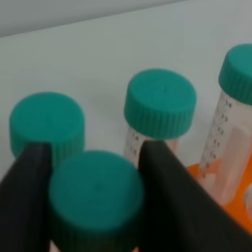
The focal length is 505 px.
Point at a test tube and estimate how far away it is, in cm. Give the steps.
Location: (95, 197)
Edge pixels: (49, 200), (143, 200)
Size in the image = 143 - 49 = 94 px
True size ~ 1.9 cm
Distance from the camera = focal length * true size / size in the image = 505 * 1.9 / 94 = 10.2 cm
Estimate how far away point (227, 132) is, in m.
0.184
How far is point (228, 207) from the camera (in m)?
0.204
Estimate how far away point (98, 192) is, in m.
0.102
